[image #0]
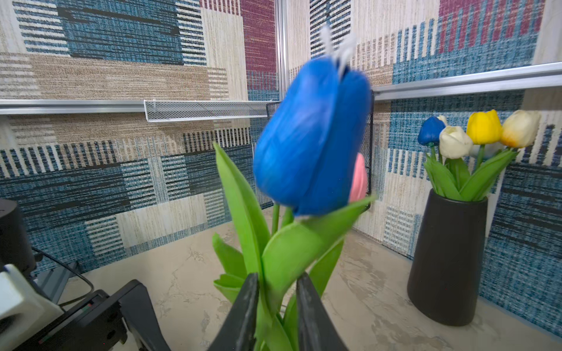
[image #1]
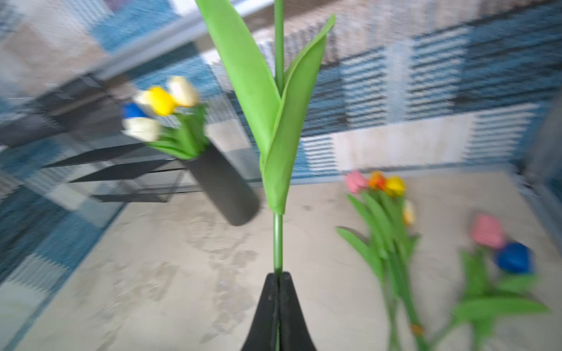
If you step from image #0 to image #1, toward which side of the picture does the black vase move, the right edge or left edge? Left edge.
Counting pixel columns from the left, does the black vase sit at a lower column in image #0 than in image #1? No.
